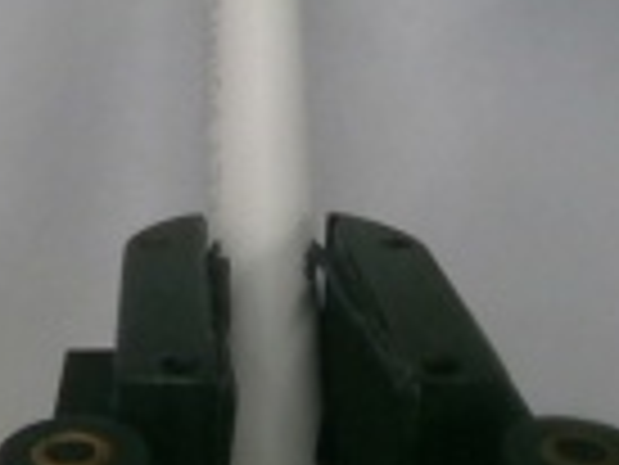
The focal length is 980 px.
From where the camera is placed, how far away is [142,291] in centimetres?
8.7

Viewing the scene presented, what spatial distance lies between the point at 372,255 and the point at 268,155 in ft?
0.04

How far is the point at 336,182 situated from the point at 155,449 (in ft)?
0.28

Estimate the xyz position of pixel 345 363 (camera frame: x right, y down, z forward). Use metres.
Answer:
(0.003, 0.012, 0.088)

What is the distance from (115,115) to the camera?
0.505 feet

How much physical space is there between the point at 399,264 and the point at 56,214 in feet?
0.24

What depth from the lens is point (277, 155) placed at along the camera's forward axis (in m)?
0.09

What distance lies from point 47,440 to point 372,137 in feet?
0.33

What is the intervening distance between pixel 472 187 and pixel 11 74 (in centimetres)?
7.6

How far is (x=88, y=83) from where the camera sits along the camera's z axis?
0.507 ft

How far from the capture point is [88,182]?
0.490 ft

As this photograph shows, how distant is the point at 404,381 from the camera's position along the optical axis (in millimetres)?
78

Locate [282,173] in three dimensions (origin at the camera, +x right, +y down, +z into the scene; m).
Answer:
(-0.003, -0.005, 0.092)

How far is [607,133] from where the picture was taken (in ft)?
0.56

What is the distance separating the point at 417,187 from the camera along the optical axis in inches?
6.29

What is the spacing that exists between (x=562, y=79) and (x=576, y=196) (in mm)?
21

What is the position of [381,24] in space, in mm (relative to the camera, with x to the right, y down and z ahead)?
(11, -35, 169)

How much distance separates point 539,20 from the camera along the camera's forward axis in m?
0.17
